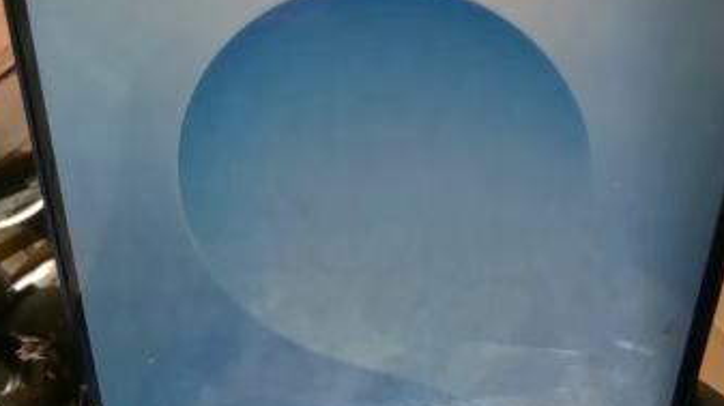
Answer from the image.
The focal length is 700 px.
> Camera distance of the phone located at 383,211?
around 7.7 cm
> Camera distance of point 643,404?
around 8.4 cm
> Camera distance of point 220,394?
around 8.6 cm
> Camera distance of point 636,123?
around 7.1 cm
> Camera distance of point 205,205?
around 7.7 cm
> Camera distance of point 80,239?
around 7.9 cm
